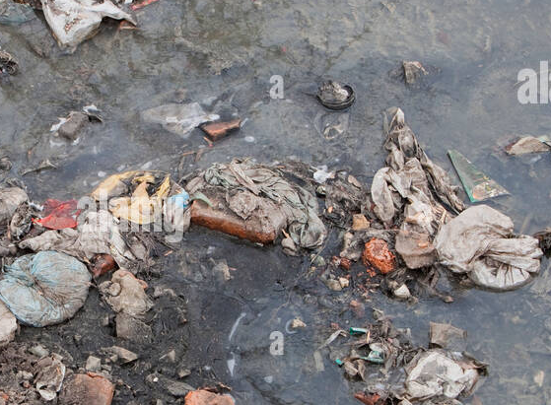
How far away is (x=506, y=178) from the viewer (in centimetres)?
559

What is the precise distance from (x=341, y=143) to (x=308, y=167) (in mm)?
296

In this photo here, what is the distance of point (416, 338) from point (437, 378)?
28 centimetres

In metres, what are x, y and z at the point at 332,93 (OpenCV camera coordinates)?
(0.34, -0.68, 5.76)

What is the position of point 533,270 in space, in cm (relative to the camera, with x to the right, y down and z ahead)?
(139, 38, 514)

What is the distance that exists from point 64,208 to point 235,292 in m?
1.11

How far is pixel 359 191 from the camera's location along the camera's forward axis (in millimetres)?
5323

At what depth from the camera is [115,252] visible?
4.82 metres

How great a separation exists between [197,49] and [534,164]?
221 centimetres

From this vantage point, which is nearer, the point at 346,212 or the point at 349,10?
the point at 346,212

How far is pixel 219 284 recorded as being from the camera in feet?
16.1

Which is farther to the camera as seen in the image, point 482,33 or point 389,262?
point 482,33

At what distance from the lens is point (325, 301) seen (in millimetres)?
4923

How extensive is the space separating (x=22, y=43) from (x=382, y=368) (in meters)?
3.15

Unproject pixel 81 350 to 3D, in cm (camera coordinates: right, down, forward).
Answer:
(-101, 77, 453)

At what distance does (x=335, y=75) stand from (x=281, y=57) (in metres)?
0.37

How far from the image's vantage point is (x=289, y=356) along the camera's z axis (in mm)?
4722

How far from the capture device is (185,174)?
532cm

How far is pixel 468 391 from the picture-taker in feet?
15.3

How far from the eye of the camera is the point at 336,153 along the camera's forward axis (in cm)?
555
